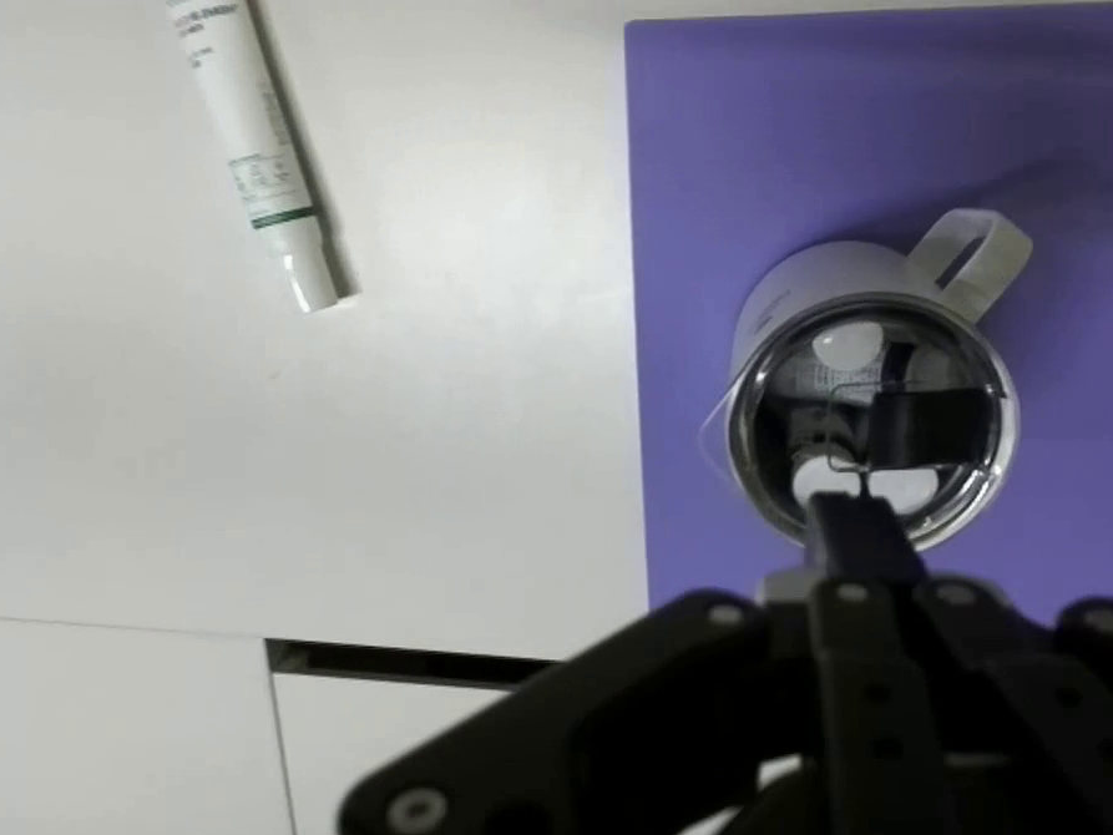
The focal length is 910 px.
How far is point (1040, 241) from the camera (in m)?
0.341
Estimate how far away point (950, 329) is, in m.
0.261
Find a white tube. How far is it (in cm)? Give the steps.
Pixel: (266, 191)
Opposite edges: (226, 161), (289, 136)
Apparent span = sqrt((289 - 226)**2 + (161 - 136)**2) = 68 px
Actual span ~ 2.4 cm
Depth = focal length * actual span / apparent span = 910 * 2.4 / 68 = 32.1 cm
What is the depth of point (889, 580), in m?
0.134
